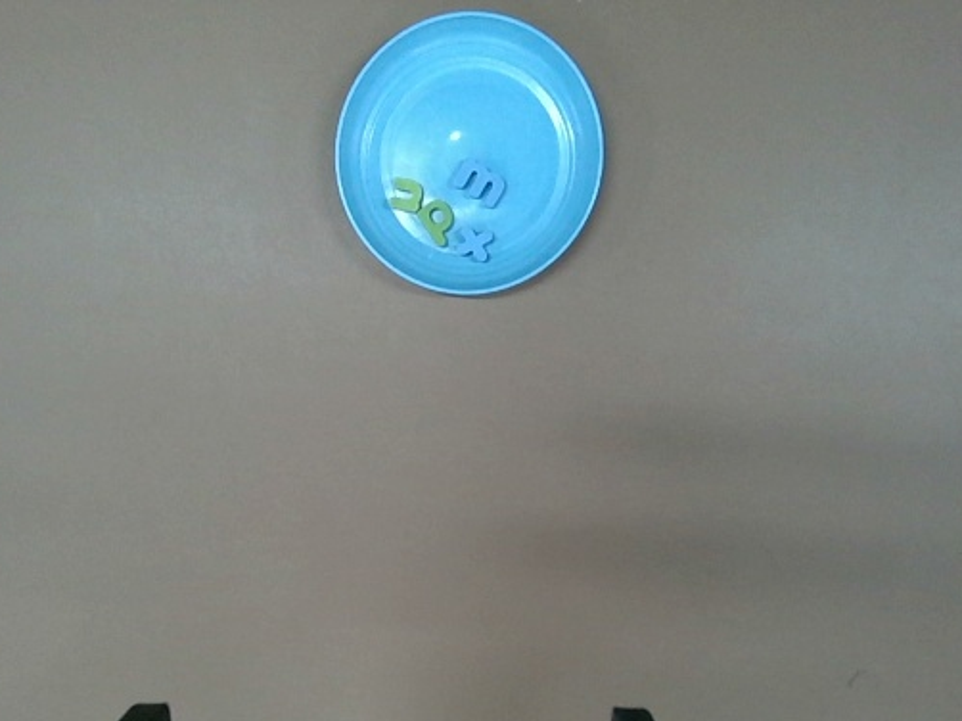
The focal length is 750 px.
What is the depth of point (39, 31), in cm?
56.3
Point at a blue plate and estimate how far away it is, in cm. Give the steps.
Location: (395, 114)
Opposite edges: (336, 154), (604, 154)
Size in pixels = 604 - 336 = 268 px
Actual size ~ 19.9 cm
Depth = focal length * actual size / size in pixels = 750 * 19.9 / 268 = 55.7 cm
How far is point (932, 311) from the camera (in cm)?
58.2
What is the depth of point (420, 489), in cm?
62.5
